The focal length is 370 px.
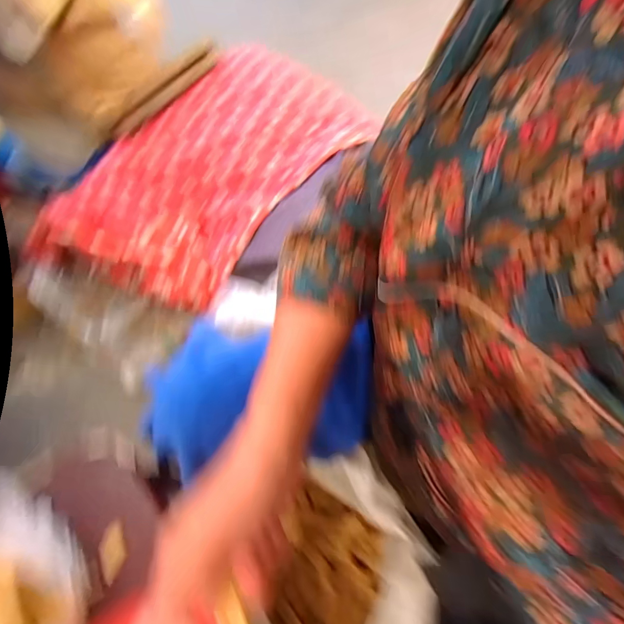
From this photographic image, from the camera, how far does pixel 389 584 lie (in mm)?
463

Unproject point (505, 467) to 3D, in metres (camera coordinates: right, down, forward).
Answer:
(0.097, 0.078, 0.184)

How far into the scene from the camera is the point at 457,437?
203 mm

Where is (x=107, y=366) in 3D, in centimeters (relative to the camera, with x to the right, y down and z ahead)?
(-46.1, 12.3, 83.0)

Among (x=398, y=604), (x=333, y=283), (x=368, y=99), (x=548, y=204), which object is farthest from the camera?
(x=368, y=99)

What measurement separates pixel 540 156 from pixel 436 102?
56 millimetres

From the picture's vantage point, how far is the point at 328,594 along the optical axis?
0.565 m

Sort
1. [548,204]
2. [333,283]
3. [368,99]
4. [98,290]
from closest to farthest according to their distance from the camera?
[548,204] → [333,283] → [98,290] → [368,99]

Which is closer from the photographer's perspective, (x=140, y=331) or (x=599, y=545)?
(x=599, y=545)

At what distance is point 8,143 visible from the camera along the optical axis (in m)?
1.020

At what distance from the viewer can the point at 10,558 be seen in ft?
1.027

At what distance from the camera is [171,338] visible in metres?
0.814

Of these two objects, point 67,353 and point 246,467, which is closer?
point 246,467

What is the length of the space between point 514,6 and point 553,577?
0.802 feet

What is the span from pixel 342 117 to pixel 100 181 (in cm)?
59.6

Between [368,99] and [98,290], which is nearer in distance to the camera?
[98,290]

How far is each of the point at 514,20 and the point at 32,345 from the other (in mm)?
1023

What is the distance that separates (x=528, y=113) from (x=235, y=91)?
0.871 metres

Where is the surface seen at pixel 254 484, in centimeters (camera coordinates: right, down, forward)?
(-3.4, 10.2, 21.9)

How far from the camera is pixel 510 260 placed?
0.161 m

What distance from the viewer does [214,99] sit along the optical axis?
2.968ft

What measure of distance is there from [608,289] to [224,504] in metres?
0.211

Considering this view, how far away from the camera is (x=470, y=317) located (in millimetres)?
181
